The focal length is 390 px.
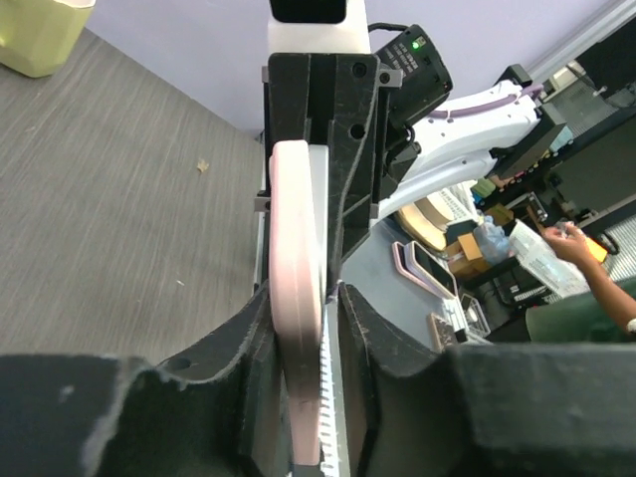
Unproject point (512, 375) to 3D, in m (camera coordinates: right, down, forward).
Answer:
(0.016, 0.012, 0.033)

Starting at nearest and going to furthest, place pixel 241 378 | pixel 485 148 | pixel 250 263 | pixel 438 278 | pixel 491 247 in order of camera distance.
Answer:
pixel 241 378, pixel 485 148, pixel 250 263, pixel 438 278, pixel 491 247

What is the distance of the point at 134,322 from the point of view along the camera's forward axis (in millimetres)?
374

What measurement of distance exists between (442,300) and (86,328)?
0.730 meters

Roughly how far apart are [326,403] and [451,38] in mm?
604

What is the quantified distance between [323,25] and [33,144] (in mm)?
355

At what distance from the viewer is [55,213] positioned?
14.92 inches

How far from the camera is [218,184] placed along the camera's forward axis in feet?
1.887

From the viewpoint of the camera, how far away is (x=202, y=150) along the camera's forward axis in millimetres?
592

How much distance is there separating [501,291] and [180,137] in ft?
12.185

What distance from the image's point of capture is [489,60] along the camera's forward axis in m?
0.683

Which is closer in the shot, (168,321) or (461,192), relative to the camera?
(168,321)

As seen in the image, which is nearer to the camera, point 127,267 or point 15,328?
point 15,328

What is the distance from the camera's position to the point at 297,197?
11.3 centimetres

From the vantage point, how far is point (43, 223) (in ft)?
1.198

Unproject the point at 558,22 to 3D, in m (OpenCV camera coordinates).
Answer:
(0.402, -0.360, 0.645)

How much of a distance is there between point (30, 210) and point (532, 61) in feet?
2.587

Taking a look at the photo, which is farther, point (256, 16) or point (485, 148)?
point (256, 16)

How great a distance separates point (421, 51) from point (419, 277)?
23.82 inches

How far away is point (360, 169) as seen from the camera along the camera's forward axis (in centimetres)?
22.2

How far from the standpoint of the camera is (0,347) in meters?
0.293

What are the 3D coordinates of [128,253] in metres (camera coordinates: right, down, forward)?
(-0.199, 0.016, 0.411)

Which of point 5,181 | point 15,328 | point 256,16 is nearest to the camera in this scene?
point 15,328
